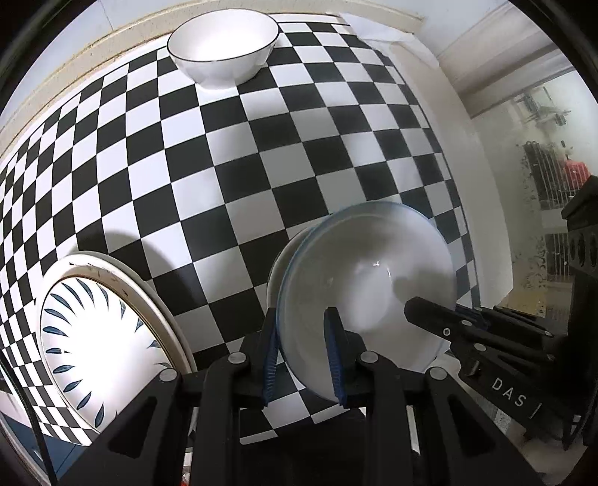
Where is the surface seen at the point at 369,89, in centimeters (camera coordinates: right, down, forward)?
(8.8, -21.2, 23.1)

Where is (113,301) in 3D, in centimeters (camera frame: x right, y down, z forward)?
(-15.8, 3.9, 14.1)

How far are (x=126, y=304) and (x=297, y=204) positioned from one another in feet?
0.556

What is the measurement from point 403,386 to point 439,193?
263mm

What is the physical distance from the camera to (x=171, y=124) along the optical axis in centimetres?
18.0

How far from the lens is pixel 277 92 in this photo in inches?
8.07

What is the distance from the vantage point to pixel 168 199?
0.182 meters

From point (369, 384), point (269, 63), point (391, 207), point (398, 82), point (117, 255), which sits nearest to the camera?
point (369, 384)

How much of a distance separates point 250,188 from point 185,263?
0.089 meters

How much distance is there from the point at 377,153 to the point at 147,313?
0.269m

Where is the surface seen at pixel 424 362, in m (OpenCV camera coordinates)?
(0.089, 0.078, 0.135)

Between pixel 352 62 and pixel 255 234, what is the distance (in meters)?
0.270

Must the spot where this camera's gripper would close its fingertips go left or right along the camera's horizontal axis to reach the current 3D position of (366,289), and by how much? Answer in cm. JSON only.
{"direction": "right", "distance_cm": 4.4}

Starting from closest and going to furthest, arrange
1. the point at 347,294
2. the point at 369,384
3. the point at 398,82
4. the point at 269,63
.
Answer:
the point at 369,384
the point at 347,294
the point at 269,63
the point at 398,82

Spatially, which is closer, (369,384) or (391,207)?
(369,384)

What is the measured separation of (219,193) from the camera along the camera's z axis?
0.192 meters

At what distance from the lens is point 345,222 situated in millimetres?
129

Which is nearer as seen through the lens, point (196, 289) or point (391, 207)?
point (391, 207)

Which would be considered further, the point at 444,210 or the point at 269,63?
the point at 444,210

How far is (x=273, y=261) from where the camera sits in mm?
202

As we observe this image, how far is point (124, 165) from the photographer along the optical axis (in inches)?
6.66

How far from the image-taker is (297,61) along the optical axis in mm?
211

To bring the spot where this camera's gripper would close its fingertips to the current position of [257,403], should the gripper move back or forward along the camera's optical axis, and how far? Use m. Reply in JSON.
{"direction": "back", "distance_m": 0.067}

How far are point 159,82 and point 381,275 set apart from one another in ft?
1.024

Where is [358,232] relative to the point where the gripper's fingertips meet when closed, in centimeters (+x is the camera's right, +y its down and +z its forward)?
(3.5, -4.8, 0.4)

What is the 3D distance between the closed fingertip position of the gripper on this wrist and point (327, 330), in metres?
0.031

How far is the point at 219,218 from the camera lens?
0.631 ft
